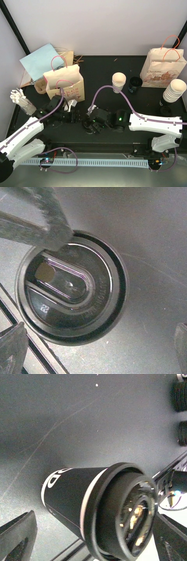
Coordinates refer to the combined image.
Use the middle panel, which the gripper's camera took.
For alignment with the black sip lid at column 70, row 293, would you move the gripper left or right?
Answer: left
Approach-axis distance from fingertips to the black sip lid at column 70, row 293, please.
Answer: roughly 0.032 m
